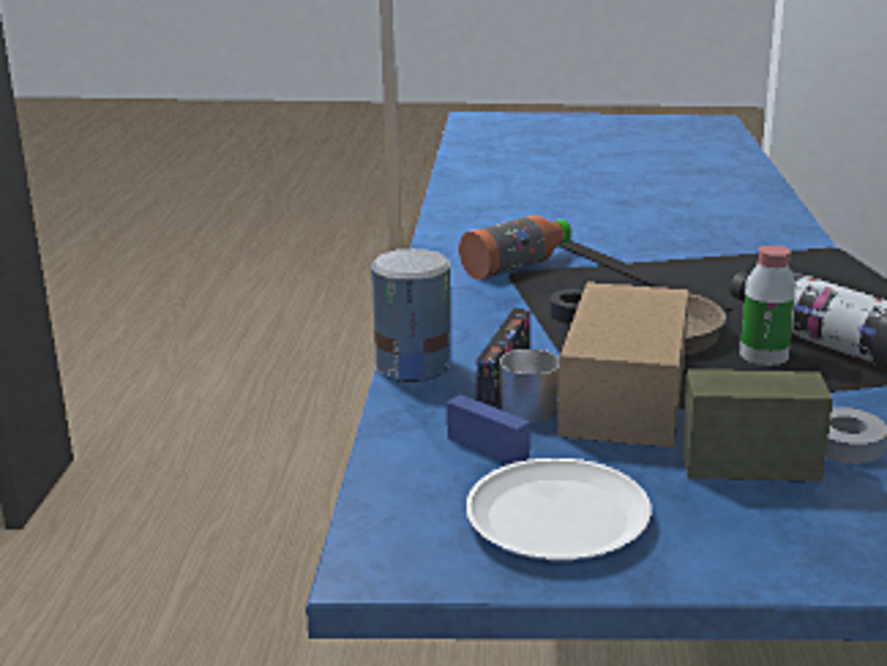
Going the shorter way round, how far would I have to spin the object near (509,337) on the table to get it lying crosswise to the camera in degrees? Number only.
71
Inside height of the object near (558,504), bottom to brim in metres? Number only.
0.010
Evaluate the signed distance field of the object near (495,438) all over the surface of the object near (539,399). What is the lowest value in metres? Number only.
0.044
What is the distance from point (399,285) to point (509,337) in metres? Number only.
0.112
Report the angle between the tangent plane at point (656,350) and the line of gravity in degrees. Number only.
89
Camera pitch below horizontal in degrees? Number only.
24
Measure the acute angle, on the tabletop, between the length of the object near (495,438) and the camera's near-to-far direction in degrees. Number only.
47
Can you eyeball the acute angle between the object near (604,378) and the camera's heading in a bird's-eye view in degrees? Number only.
15
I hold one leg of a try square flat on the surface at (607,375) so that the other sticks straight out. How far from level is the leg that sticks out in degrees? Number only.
1
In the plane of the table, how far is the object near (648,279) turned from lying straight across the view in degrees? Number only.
57
